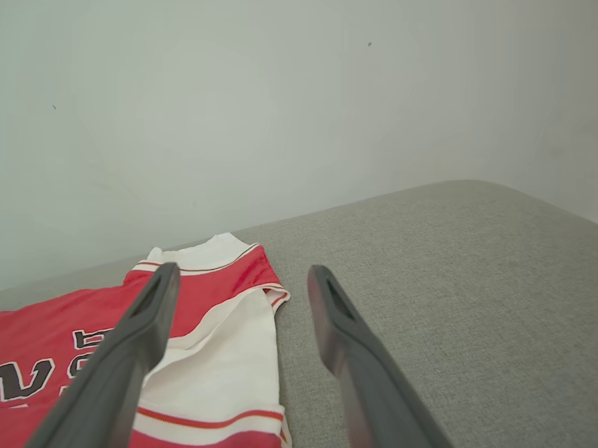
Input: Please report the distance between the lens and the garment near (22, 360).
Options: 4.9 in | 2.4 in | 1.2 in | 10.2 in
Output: 10.2 in
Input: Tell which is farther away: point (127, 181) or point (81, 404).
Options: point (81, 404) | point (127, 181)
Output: point (127, 181)
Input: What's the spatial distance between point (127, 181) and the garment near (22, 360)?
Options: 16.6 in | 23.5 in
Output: 16.6 in
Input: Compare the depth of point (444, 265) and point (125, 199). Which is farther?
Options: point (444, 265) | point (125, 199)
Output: point (125, 199)
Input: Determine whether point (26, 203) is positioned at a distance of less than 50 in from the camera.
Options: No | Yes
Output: Yes
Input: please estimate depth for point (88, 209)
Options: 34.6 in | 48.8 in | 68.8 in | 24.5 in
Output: 24.5 in
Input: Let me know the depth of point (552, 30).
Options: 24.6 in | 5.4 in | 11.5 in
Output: 24.6 in
